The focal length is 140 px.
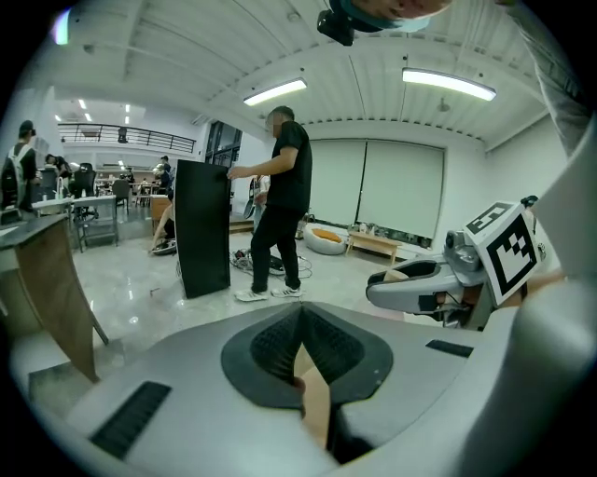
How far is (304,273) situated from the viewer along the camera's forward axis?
5.769ft

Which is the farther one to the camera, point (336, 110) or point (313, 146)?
point (313, 146)

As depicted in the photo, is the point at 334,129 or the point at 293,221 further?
the point at 334,129

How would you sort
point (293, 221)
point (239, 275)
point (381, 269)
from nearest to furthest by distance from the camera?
point (293, 221) → point (239, 275) → point (381, 269)

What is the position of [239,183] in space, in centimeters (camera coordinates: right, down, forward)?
(-213.4, -188.5, 464.3)

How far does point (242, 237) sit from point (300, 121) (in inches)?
130.81

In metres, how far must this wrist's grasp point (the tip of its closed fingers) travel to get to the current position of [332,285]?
1.574

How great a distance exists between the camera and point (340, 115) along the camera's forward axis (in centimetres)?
259.3

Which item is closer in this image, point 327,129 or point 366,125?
point 366,125

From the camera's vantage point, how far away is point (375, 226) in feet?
9.541

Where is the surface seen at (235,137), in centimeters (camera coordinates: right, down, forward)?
(-277.0, -430.7, 510.9)

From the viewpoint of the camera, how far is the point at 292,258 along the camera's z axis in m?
1.206

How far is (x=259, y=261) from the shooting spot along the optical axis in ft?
3.412

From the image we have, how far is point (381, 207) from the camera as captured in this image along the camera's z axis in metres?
2.946

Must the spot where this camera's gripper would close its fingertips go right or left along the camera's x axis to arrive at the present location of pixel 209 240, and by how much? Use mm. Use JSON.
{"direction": "left", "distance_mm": 710}

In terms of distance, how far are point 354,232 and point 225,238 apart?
2.325 meters

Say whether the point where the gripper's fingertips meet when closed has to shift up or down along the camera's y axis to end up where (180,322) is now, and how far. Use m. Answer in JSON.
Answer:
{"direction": "down", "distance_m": 0.570}

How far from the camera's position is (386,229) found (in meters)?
2.955

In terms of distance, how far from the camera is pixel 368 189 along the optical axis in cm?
301.3

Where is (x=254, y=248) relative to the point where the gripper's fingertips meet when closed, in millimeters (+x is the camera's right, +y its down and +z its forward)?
(-343, 43, 915)

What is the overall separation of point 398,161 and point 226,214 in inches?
139.84

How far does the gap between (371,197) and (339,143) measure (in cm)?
161.7

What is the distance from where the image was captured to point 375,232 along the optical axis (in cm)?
292.1

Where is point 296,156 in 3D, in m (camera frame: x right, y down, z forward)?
(-0.018, -0.519, 0.854)

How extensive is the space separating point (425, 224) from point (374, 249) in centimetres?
132.0

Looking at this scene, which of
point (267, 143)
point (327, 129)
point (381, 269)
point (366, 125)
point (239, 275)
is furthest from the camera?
point (267, 143)

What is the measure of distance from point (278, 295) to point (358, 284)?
3.287ft
